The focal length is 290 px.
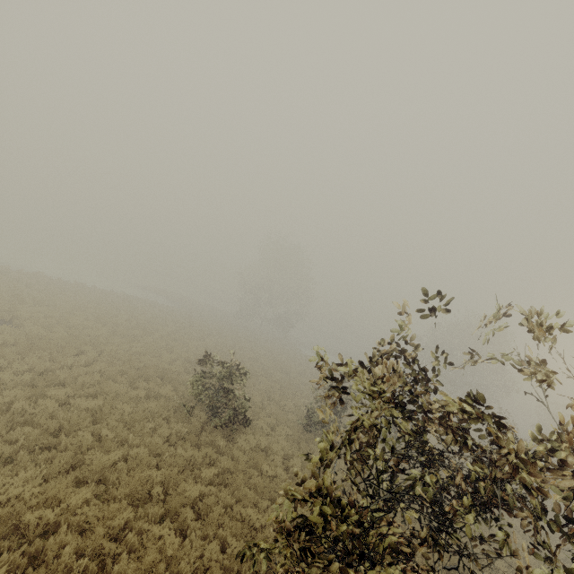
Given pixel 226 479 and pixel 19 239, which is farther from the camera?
pixel 19 239

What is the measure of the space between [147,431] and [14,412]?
3776mm

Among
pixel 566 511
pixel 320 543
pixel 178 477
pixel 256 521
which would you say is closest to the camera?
pixel 566 511

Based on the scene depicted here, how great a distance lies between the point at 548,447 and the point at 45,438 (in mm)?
11341

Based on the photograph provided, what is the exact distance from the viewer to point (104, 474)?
297 inches

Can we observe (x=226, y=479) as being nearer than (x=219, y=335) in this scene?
Yes

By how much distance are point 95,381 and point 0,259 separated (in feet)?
97.5

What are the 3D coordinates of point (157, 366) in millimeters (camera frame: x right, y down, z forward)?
(-6975, 4272, 15445)

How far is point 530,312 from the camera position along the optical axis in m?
2.96

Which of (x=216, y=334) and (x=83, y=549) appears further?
(x=216, y=334)

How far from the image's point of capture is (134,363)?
1490cm

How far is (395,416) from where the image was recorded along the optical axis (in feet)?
11.2

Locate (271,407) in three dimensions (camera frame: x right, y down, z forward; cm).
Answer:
(-94, 720, 1712)

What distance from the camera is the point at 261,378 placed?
74.6 feet

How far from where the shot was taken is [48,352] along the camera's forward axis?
42.5 ft

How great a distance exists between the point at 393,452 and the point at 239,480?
775cm

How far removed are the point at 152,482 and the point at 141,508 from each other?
0.72 meters

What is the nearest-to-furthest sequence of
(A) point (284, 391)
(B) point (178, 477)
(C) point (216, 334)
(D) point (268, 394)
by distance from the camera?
(B) point (178, 477) < (D) point (268, 394) < (A) point (284, 391) < (C) point (216, 334)

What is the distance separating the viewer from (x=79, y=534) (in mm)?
6102
